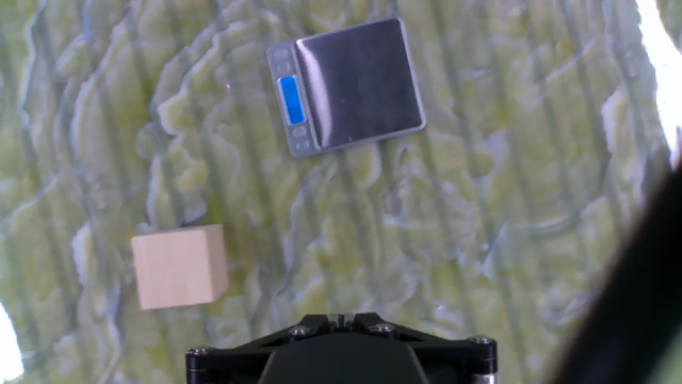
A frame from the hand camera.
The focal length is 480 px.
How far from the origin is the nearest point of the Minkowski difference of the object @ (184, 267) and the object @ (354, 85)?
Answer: Roughly 9 cm
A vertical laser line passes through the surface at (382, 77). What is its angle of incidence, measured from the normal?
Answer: Roughly 0 degrees
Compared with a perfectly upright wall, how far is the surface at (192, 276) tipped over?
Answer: Roughly 88 degrees
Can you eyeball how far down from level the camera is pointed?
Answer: Roughly 89 degrees
